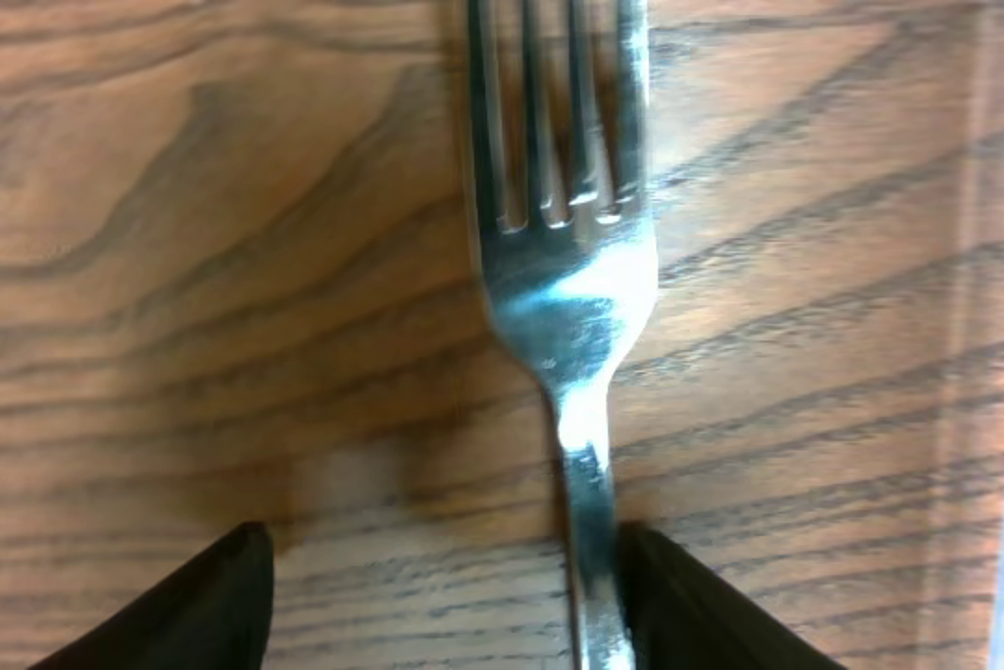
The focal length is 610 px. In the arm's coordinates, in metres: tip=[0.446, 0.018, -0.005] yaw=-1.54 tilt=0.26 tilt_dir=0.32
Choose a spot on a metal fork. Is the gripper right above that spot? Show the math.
Metal fork: pixel (569, 261)
Spot straight below the gripper: (450, 538)
Error right in the picture ≈ 0.016 m
Error up in the picture ≈ 0.046 m
Picture right, in the arm's axes = (cos(yaw), sin(yaw)) = (cos(-1.54), sin(-1.54)) = (0.031, -1.000)
Picture up, in the arm's axes = (-sin(yaw), cos(yaw)) = (1.000, 0.031)
Move = error right × picture right + error up × picture up = 0.016 × (0.031, -1.000) + 0.046 × (1.000, 0.031) = (0.046, -0.015) m
New position = tip + move = (0.446, 0.018) + (0.046, -0.015) = (0.492, 0.003) m
Distance to move = √(0.046² + (-0.015)²) = 0.048 m
Lined up (within 0.02 m)? 0.048 ≥ 0.02, so no
